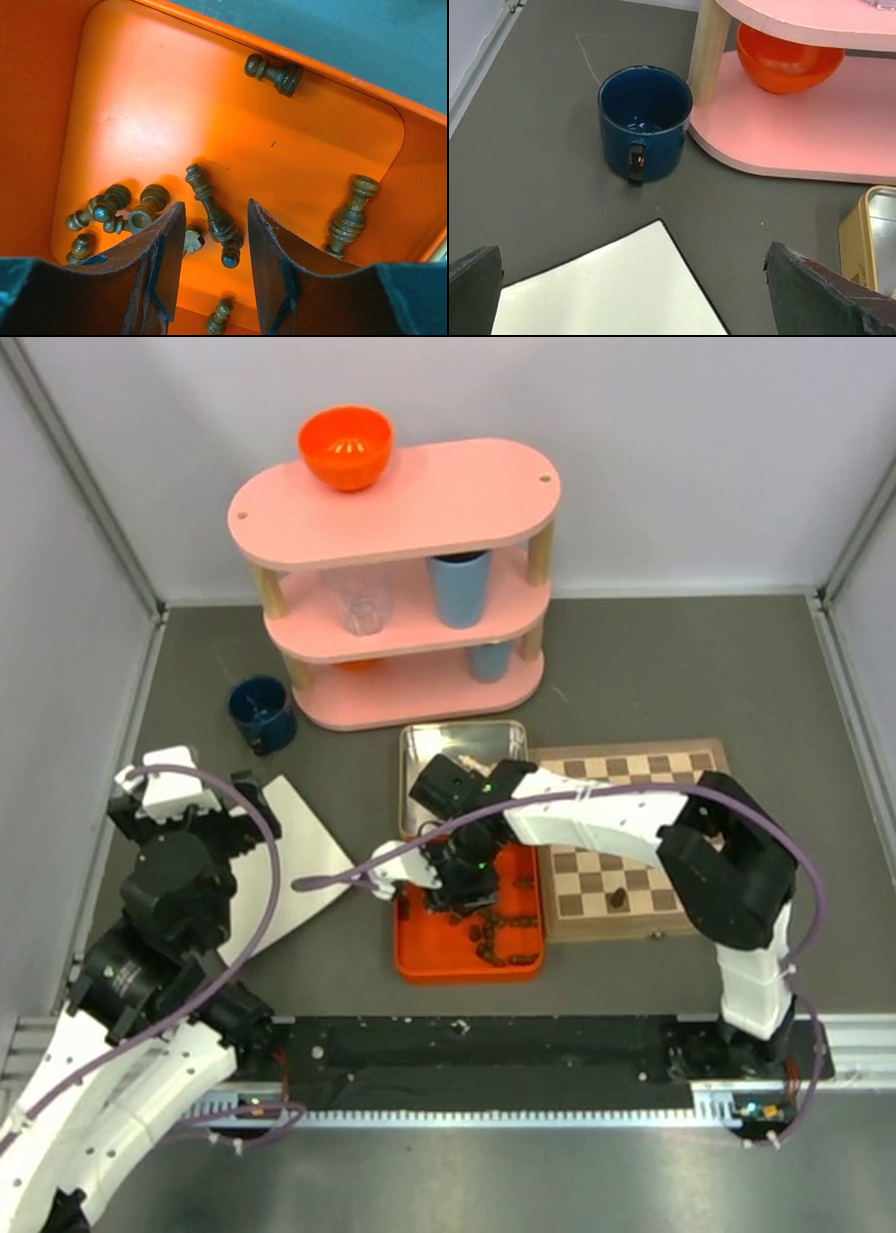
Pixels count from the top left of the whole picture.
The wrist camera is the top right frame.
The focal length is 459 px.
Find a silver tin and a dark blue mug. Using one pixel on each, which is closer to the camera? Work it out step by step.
Silver tin: at (857, 232), depth ≈ 40.5 cm
Dark blue mug: at (645, 121), depth ≈ 49.3 cm
Compare the depths: 40.5 < 49.3
Closer to the camera: silver tin
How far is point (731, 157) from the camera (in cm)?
46.6
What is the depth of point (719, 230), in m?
0.45
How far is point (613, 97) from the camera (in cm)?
45.5
